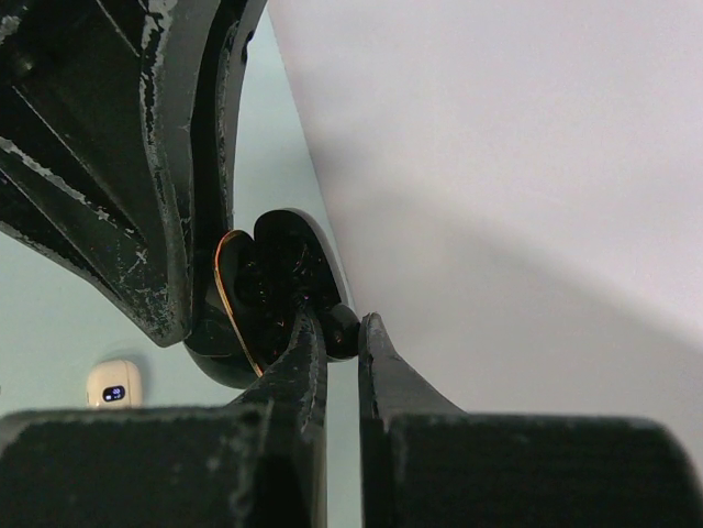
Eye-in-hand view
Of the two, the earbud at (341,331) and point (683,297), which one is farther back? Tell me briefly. The more distant is point (683,297).
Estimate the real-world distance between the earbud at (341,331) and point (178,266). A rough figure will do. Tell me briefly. Roughly 5 centimetres.
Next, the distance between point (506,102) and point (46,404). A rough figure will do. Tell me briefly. It comes to 56 centimetres.
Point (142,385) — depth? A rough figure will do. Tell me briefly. Around 44 centimetres.
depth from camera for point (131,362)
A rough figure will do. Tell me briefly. That's 42 centimetres.
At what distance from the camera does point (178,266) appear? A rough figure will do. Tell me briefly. 12 centimetres.
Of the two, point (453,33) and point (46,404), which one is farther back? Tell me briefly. Point (453,33).
